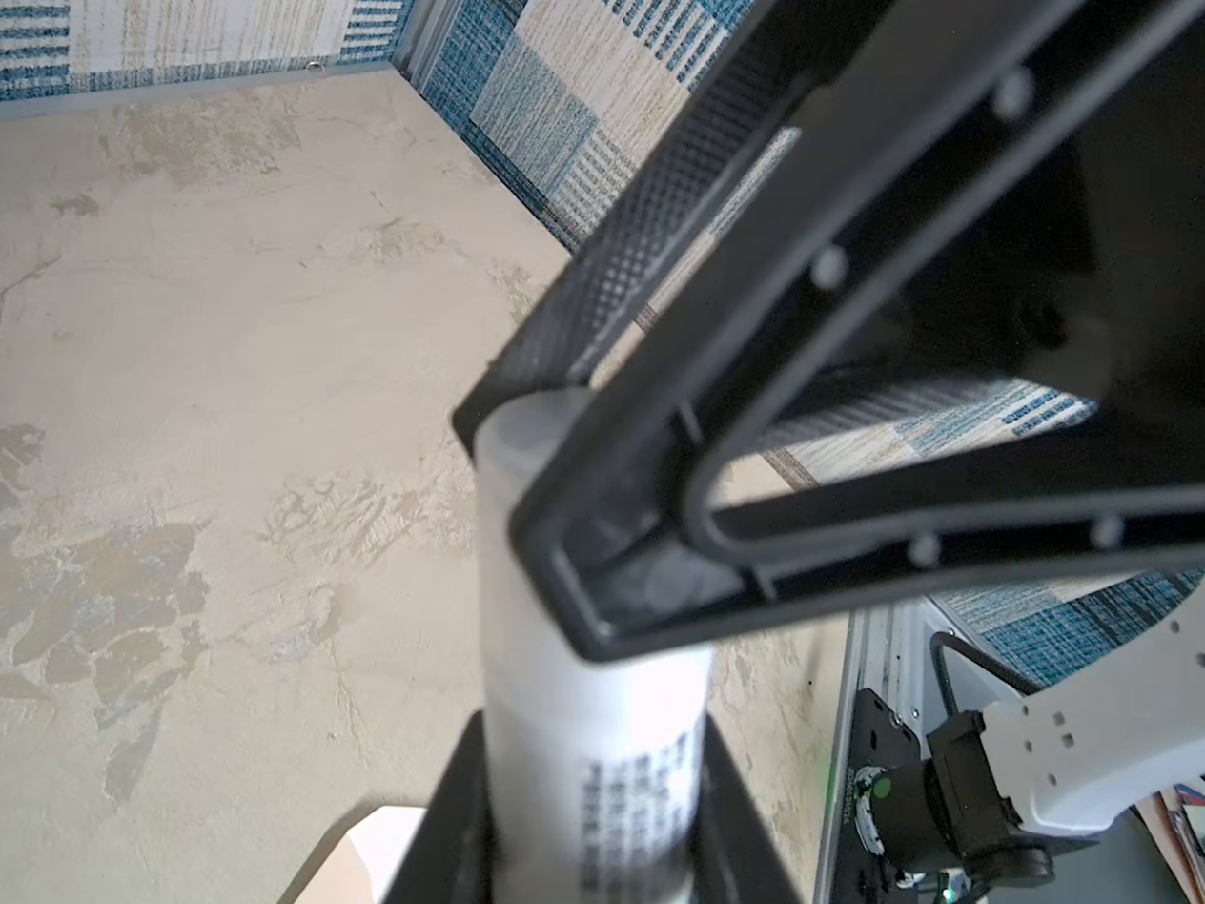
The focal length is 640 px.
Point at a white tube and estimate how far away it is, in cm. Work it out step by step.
Pixel: (589, 729)
Edge pixels: (485, 685), (708, 678)
Size in the image = sqrt((708 - 485)^2 + (685 - 678)^2) = 223 px
Actual size: about 2.4 cm
Depth = focal length * actual size / size in the image = 640 * 2.4 / 223 = 6.9 cm
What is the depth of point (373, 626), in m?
0.362
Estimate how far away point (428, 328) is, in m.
0.511
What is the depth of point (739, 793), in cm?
7.7
